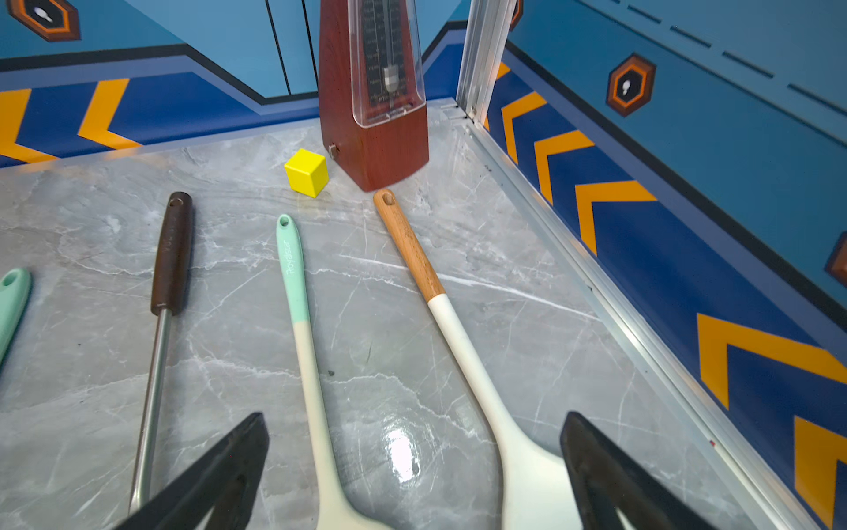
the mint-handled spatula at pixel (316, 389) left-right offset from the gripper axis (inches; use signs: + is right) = -3
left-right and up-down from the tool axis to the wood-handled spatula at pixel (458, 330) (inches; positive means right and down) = [1, 2]
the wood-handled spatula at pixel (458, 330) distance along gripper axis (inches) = 5
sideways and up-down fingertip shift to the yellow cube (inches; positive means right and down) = [-4, -1]
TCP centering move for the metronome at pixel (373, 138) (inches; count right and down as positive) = [-2, -2]
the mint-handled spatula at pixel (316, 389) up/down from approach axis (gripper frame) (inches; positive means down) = 3
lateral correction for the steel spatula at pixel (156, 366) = left
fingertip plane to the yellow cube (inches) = 9
